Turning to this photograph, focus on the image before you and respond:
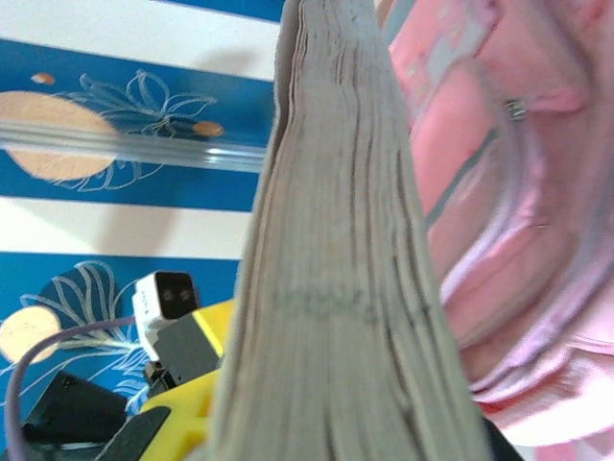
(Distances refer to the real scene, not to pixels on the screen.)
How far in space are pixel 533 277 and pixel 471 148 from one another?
0.09 m

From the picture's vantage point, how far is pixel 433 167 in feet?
0.96

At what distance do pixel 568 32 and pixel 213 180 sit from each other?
72.8cm

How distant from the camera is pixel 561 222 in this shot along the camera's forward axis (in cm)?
20.2

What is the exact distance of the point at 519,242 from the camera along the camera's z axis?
0.730 feet

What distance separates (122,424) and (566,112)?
358 millimetres

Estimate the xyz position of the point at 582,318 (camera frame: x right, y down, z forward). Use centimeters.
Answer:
(14.1, 4.4, 18.9)

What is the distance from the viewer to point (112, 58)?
1.833 ft

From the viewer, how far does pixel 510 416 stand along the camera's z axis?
0.23 metres

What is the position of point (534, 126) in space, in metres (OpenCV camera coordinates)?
(0.127, -0.057, 0.206)

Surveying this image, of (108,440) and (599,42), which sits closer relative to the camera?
(599,42)

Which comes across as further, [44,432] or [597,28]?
[44,432]

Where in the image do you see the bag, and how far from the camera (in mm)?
(518, 192), 208 mm

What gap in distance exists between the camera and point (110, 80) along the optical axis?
60.9cm

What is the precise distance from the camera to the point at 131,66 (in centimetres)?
57.9

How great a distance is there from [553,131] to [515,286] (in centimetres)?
9.2

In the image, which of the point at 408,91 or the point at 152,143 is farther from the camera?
the point at 152,143

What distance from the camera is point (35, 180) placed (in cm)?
74.4
